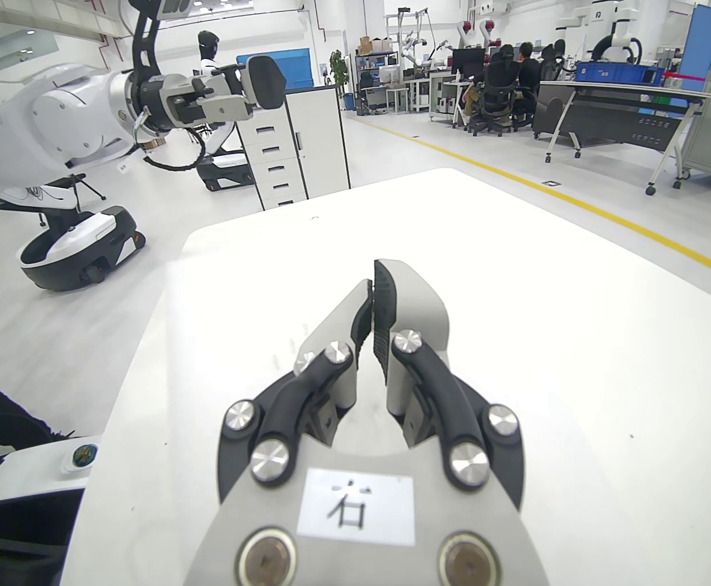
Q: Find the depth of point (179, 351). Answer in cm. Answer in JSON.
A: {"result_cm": 30.9}
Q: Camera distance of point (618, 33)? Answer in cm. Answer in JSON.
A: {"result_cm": 232.8}
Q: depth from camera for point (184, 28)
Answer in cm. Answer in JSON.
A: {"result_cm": 481.4}
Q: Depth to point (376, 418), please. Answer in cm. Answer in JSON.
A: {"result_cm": 21.0}
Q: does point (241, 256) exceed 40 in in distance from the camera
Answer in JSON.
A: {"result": false}
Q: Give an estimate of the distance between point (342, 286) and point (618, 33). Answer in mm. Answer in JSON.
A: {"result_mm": 4473}
